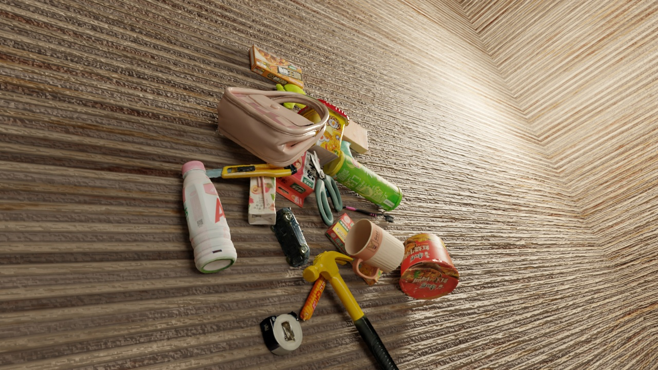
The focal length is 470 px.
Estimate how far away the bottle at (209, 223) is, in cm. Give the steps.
Opposite edges: (187, 162), (219, 271)
True size across the line of sight ≈ 19.4 cm
Size in the image = √((219 - 187)² + (271 - 162)²) = 114 px
Depth = focal length × true size / size in the image = 470 × 19.4 / 114 = 80.0 cm
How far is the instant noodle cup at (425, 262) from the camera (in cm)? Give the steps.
Opposite edges: (427, 233), (427, 299)
True size across the line of sight ≈ 15.9 cm
Size in the image = 299 - 233 = 66 px
Depth = focal length × true size / size in the image = 470 × 15.9 / 66 = 113.2 cm
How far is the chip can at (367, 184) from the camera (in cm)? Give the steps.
Opposite edges: (331, 161), (399, 204)
True size across the line of sight ≈ 20.2 cm
Size in the image = √((399 - 331)² + (204 - 161)²) = 80 px
Depth = focal length × true size / size in the image = 470 × 20.2 / 80 = 118.7 cm
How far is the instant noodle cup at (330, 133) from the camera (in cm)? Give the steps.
Opposite edges: (306, 106), (335, 158)
True size across the line of sight ≈ 14.3 cm
Size in the image = √((335 - 306)² + (158 - 106)²) = 60 px
Depth = focal length × true size / size in the image = 470 × 14.3 / 60 = 112.0 cm
